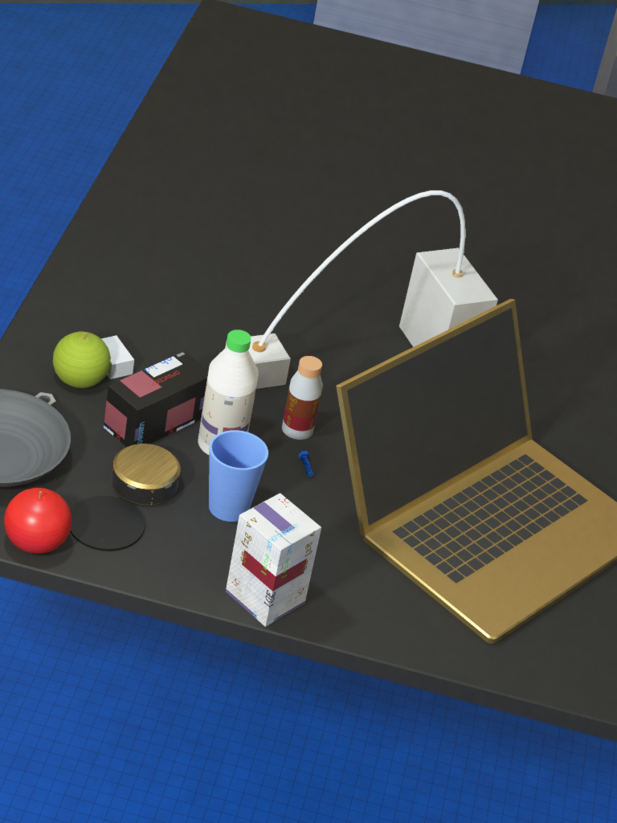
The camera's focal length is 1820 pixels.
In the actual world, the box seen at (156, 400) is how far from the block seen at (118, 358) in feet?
0.5 ft.

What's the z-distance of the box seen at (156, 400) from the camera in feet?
7.7 ft.

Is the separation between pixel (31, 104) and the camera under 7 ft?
No.

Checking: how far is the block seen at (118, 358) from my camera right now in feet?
8.1 ft.

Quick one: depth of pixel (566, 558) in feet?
7.6 ft.

